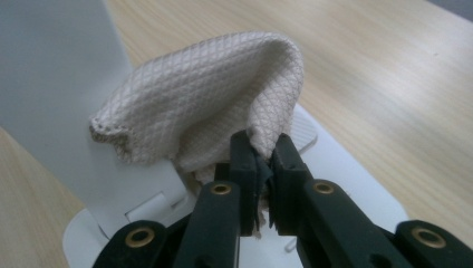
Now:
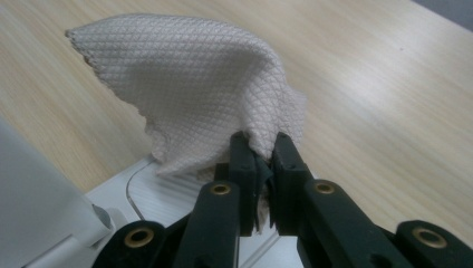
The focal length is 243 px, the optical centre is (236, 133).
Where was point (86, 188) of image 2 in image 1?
hidden
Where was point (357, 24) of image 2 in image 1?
[390, 30]
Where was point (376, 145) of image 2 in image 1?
[414, 142]
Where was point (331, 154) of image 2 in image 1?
[371, 148]
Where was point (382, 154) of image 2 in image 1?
[420, 150]
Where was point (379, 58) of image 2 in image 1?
[414, 62]
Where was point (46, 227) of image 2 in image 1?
[147, 180]
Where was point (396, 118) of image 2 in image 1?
[433, 118]
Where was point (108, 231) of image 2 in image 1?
[185, 194]
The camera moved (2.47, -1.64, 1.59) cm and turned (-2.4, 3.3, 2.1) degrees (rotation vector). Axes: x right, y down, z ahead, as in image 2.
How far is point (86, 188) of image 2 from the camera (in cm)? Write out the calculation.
In image 1: hidden, so can't triangulate
Estimated depth ≈ 14.9 cm
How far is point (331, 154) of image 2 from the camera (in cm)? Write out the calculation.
In image 1: (371, 148)
Lens distortion: small
Corrected for the turn = (371, 148) rotated by (2.4, -3.3, -2.1) degrees = (353, 133)
Parallax in x = 353 - 331 = 22 px
Pixels from centre = 353 - 236 = 117 px
Depth = (focal length × move right - pixels from centre × move ahead) / parallax = (243 × 2.47 - 117 × 1.59) / 22 = (600.21 - 186.03) / 22 = 414.18 / 22 = 18.8 cm
